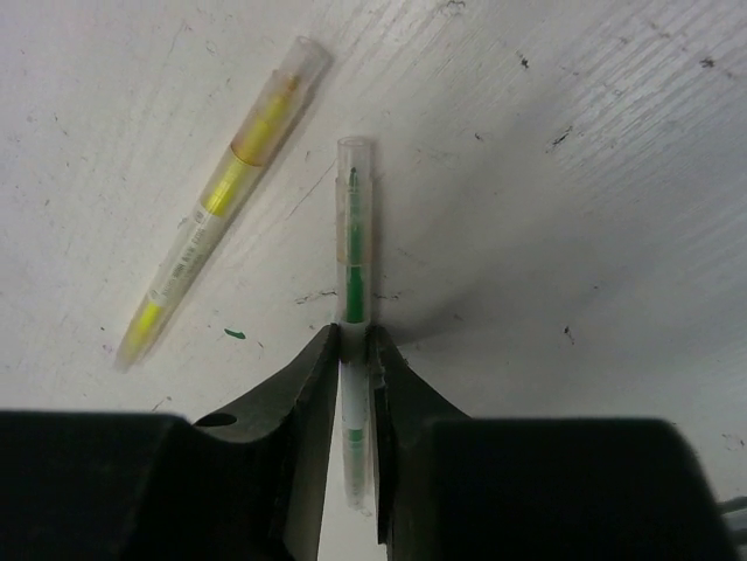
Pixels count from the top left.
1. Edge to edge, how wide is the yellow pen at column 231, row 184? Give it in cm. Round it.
~1 centimetre.
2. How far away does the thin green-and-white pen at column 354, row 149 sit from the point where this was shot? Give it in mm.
~116 millimetres.
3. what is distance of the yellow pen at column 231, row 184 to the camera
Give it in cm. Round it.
~13 centimetres.
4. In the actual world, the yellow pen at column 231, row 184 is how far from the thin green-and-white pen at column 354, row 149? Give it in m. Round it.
~0.04 metres.
